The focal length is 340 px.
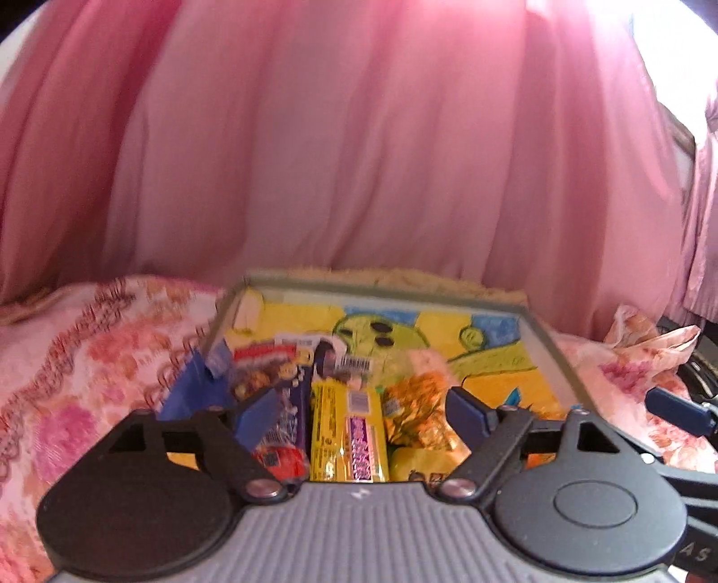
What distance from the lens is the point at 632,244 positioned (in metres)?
0.339

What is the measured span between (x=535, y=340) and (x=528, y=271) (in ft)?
0.714

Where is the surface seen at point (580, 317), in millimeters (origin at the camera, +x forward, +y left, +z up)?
(449, -348, -10)

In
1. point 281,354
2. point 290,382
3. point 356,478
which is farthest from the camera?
point 281,354

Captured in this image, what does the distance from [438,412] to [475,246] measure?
343mm

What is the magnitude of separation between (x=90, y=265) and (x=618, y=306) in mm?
820

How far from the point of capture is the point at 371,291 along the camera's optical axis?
0.384 metres

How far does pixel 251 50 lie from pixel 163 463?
45.0cm

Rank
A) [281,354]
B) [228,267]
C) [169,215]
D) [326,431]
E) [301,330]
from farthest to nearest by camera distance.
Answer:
[228,267] > [169,215] > [301,330] > [281,354] > [326,431]

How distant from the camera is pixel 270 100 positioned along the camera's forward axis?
0.380 metres

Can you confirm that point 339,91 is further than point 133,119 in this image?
Yes

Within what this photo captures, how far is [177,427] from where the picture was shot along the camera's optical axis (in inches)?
3.23

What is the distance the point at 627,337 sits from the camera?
376 millimetres

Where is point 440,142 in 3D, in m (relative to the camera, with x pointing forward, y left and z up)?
(0.405, -0.108, 0.232)

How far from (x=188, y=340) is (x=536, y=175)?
0.542 meters

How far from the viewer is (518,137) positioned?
1.350ft

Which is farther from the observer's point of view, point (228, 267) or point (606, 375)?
point (228, 267)

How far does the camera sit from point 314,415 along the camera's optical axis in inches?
9.03

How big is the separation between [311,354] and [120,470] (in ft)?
0.815

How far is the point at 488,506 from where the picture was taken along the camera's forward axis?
0.057 m

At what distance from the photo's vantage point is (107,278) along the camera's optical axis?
427mm

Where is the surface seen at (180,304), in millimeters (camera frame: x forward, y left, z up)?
(333, 204, 8)

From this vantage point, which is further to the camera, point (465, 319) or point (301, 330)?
point (465, 319)
